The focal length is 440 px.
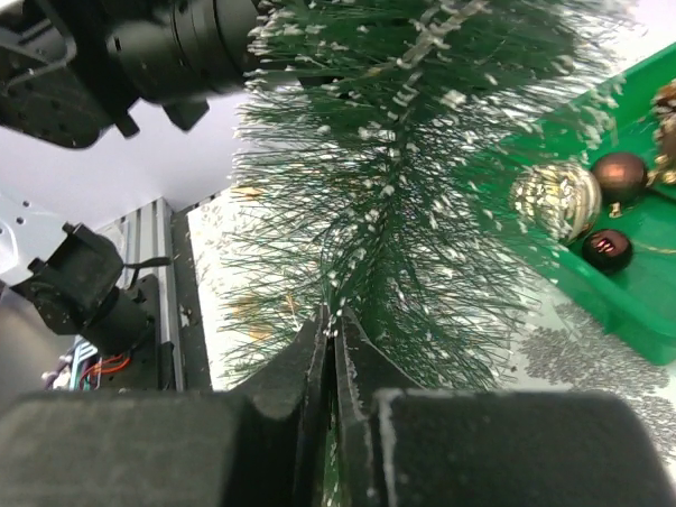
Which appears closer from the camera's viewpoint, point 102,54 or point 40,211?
point 102,54

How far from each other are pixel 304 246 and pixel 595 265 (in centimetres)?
29.7

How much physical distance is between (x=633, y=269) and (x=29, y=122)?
43.5 cm

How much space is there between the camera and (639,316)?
27.0 cm

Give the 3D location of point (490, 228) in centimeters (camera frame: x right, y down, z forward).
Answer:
(5.3, -0.9, 15.3)

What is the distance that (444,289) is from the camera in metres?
0.160

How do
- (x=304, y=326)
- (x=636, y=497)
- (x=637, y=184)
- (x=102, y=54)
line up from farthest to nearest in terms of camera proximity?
(x=637, y=184)
(x=102, y=54)
(x=304, y=326)
(x=636, y=497)

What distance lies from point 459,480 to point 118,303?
49.6cm

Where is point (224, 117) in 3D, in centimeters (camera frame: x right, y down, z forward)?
(-18.0, -21.6, 69.6)

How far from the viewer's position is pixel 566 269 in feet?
1.075

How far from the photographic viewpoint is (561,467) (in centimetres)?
3.0

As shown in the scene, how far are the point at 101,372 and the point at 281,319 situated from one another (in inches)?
16.37

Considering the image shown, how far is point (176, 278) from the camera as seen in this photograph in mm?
574

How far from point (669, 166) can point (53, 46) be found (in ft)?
1.567

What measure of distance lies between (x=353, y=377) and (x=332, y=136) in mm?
82

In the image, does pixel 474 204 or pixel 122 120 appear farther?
pixel 122 120

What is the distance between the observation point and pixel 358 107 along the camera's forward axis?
134 mm

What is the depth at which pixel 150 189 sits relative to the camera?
2.388ft

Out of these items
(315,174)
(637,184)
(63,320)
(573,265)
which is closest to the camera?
(315,174)

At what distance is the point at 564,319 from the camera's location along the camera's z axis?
35.1cm

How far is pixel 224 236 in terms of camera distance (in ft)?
1.949

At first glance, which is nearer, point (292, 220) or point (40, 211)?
point (292, 220)

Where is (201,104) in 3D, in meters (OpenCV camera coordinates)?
(-0.083, -0.090, 0.265)
